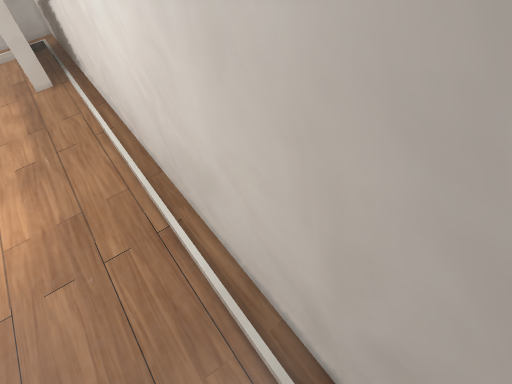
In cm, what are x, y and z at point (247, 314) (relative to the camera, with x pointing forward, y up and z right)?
(140.1, -47.8, -3.3)

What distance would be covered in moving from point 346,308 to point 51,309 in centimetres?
136.0

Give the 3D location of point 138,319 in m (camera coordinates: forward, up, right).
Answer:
(1.459, -0.518, -0.477)

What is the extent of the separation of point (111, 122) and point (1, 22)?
1.330 metres

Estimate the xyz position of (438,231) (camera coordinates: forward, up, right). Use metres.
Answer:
(0.422, -0.046, 0.215)

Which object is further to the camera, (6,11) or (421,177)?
(6,11)

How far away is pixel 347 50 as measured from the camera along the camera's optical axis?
0.403 meters

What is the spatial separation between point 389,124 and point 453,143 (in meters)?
0.077

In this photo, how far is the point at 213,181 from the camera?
1.227 metres

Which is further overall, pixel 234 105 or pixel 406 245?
pixel 234 105

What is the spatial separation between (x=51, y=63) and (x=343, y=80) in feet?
13.986

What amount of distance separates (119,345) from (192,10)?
48.87 inches

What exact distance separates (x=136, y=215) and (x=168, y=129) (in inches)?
26.34

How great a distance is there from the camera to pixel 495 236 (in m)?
0.358

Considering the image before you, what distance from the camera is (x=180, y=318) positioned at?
1.433 m

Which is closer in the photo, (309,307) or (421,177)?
(421,177)

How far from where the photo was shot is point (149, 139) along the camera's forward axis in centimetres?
199.2

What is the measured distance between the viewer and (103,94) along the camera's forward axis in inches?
114.03

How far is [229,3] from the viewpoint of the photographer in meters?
0.567

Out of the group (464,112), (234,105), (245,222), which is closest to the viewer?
(464,112)

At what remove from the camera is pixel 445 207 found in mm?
395

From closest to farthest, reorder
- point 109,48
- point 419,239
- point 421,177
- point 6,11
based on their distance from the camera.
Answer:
1. point 421,177
2. point 419,239
3. point 109,48
4. point 6,11

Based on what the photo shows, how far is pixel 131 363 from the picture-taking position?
133.1cm
